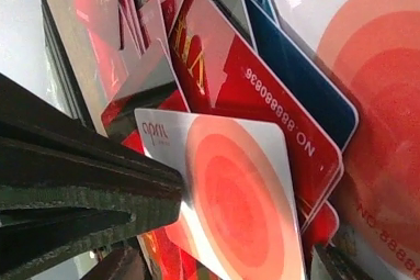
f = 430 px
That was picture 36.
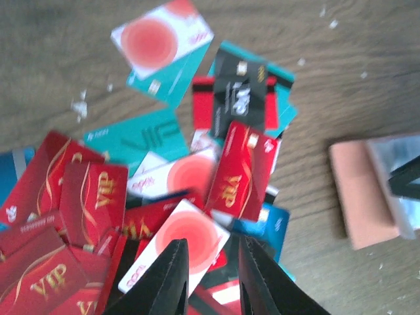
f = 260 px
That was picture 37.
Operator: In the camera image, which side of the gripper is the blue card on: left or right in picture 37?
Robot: left
